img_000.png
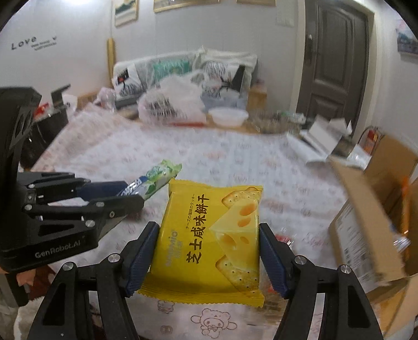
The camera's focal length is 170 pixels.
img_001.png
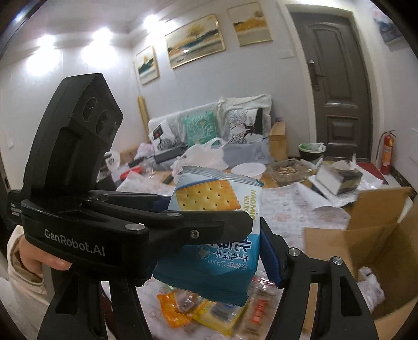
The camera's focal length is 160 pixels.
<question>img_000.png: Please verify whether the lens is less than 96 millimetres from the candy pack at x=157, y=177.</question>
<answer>no</answer>
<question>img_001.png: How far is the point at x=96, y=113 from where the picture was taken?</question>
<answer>85 millimetres from the camera.</answer>
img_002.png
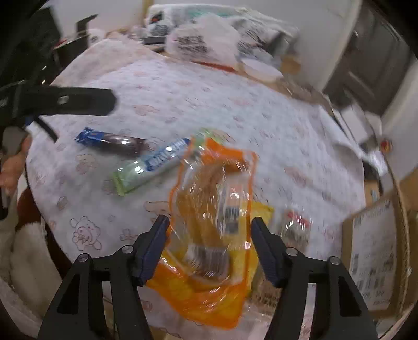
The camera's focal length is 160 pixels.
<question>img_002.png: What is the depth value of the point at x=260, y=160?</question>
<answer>I'd estimate 213 millimetres.</answer>
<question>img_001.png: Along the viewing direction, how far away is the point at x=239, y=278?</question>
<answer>Close to 78 millimetres.</answer>
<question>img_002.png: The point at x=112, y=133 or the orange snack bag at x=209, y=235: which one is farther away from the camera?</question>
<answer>The point at x=112, y=133.</answer>
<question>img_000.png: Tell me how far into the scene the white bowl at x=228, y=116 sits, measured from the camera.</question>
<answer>590 millimetres.</answer>
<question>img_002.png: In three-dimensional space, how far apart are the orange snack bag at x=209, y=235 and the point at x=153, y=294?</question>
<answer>That's roughly 76 millimetres.</answer>
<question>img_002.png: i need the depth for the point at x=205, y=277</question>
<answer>117 millimetres or so.</answer>
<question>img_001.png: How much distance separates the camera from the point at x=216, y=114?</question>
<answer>Its depth is about 1707 millimetres.</answer>
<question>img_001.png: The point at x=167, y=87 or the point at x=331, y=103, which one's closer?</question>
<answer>Going with the point at x=331, y=103.</answer>
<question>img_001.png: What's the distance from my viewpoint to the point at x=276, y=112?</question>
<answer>It's 1539 millimetres away.</answer>
